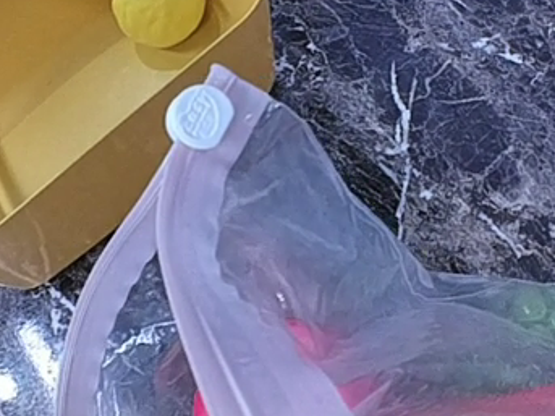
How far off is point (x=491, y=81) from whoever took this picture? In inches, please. 15.9 in
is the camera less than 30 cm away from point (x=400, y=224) No
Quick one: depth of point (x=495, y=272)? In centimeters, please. 35.5 cm
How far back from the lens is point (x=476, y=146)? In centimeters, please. 38.8 cm
